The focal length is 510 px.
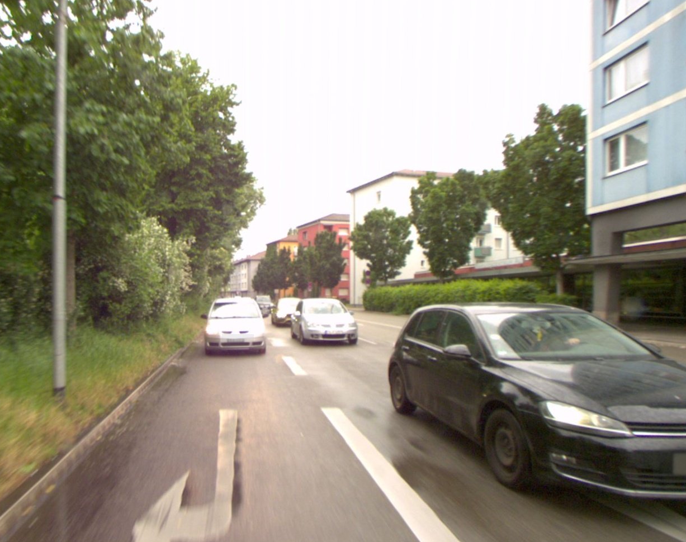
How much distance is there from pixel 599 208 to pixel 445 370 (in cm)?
1947

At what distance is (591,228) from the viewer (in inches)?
1064

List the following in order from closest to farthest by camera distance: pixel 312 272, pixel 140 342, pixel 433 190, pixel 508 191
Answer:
pixel 140 342
pixel 508 191
pixel 433 190
pixel 312 272

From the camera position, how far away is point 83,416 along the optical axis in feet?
18.3

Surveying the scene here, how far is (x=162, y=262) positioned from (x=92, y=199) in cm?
620

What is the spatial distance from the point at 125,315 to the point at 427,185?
3313 cm

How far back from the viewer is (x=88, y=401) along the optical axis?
604 centimetres

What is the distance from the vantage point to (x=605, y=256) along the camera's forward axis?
846 inches

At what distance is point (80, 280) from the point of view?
10.2 metres

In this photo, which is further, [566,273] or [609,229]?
[566,273]

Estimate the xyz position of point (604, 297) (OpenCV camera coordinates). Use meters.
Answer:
(9.63, 1.12, 22.29)

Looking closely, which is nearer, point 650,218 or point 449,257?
point 650,218

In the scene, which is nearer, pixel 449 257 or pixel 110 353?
pixel 110 353

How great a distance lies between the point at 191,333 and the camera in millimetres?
17557

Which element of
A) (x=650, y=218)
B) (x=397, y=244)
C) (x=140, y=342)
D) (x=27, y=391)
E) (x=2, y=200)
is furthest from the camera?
(x=397, y=244)

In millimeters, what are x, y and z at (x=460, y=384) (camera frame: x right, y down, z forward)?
(1026, 1081, 5070)

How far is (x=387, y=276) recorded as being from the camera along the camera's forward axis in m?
53.1

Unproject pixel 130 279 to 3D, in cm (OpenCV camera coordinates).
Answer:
(-502, 20, 1113)

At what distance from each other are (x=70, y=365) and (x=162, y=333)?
6.39 metres

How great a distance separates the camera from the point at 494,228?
67.1 meters

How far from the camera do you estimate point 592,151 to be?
22883 mm

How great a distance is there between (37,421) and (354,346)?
12036 mm

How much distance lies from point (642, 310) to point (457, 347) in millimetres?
23887
